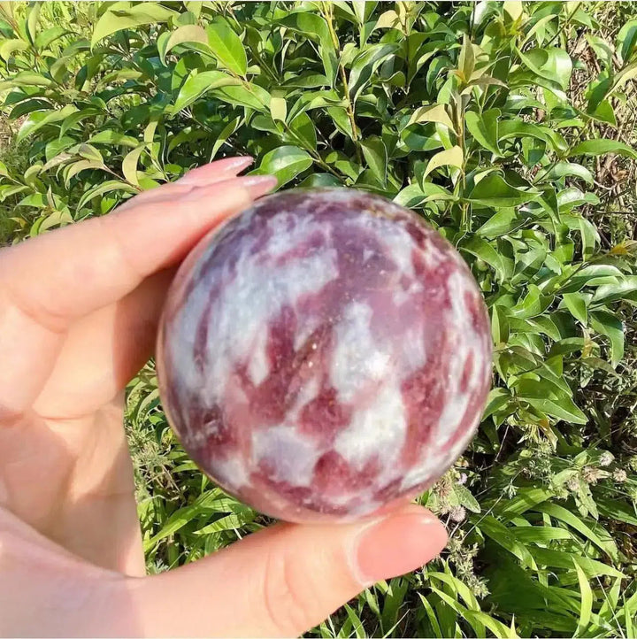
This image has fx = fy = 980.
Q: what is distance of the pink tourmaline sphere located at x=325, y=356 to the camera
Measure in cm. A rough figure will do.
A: I'd estimate 19 cm.
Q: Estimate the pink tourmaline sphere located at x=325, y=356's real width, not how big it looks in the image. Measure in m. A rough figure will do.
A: Best guess: 0.07 m.
